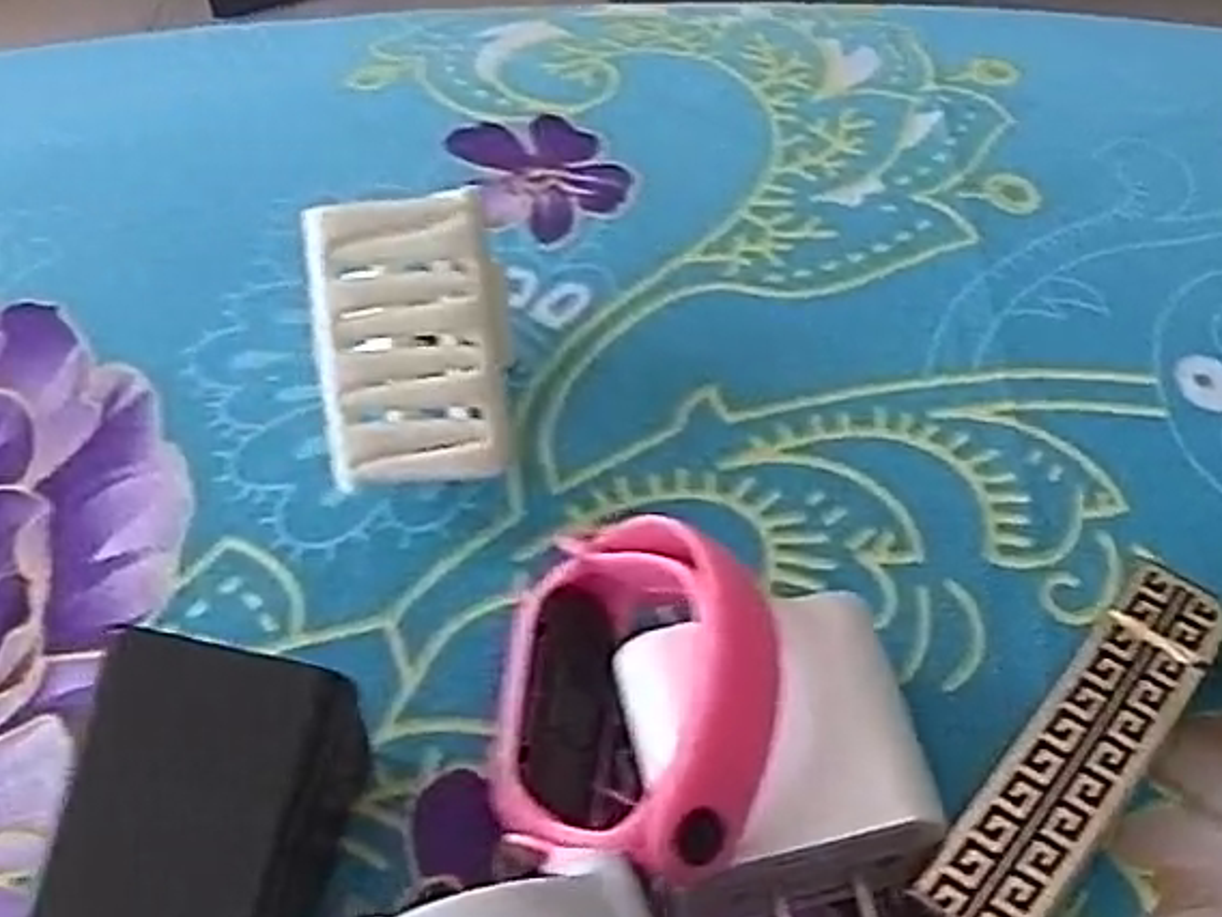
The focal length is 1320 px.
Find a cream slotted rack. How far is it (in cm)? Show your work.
Pixel: (405, 336)
Edge pixels: (397, 202), (426, 482)
Size in the image = √((426 − 397)² + (482 − 202)²) = 281 px
Actual size ≈ 4.9 cm
Distance from the camera = focal length × actual size / size in the image = 1320 × 4.9 / 281 = 23.0 cm
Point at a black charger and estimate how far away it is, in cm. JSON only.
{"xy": [199, 814], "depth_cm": 18.4}
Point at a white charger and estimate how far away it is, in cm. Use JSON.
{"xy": [825, 758], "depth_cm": 19.2}
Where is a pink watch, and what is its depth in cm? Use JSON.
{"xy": [633, 696], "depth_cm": 20.6}
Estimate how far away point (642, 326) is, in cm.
27.2
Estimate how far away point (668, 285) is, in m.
0.277
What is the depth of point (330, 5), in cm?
116.0
